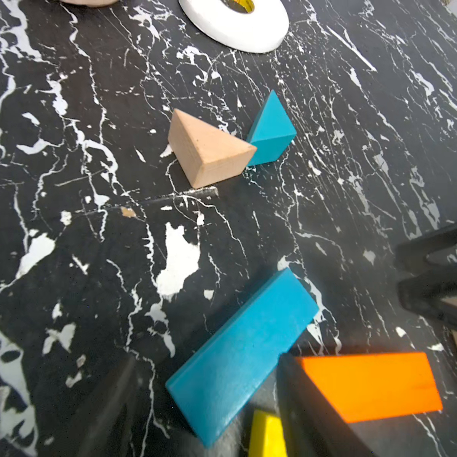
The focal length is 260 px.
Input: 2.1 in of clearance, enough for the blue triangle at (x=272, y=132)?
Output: yes
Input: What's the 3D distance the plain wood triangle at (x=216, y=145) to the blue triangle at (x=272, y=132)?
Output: 1.7 in
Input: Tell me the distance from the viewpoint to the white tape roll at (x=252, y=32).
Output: 9.7 in
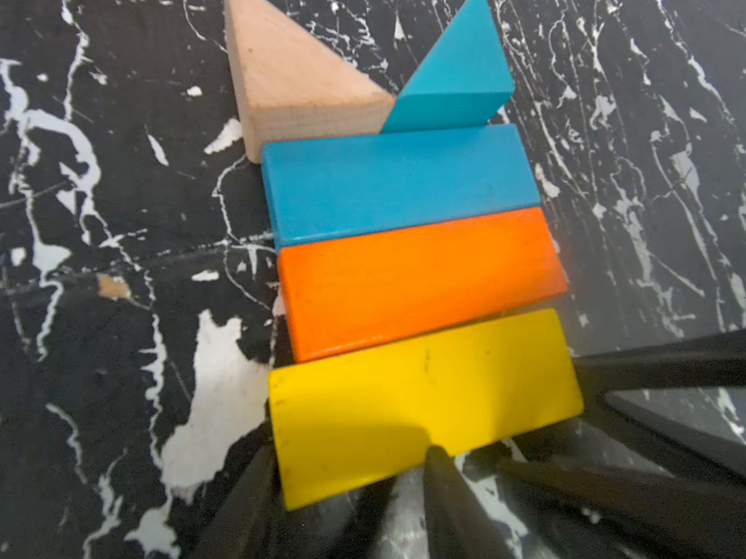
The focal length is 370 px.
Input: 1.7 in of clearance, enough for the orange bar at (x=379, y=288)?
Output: yes
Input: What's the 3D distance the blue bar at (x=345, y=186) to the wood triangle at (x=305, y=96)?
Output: 0.9 in
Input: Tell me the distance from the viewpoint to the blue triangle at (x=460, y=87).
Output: 3.8 in
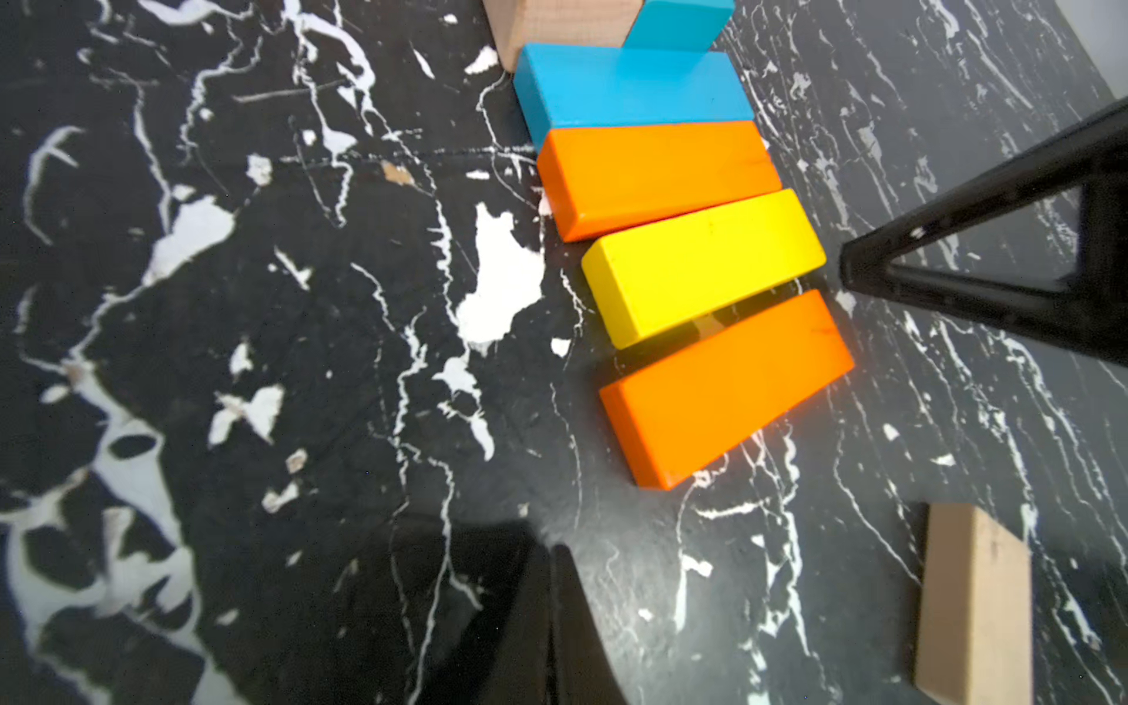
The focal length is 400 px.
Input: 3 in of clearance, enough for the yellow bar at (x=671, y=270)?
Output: yes
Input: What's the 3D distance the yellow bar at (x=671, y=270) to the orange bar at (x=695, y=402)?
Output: 1.5 in
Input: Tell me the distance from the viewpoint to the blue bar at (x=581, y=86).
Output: 5.0 in
